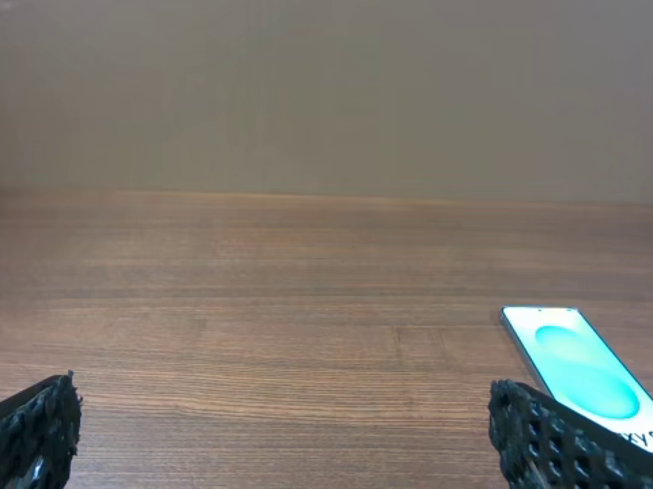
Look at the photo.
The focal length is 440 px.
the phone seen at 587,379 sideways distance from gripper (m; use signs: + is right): 0.22
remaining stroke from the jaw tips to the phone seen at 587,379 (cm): 18
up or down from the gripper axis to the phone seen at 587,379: down
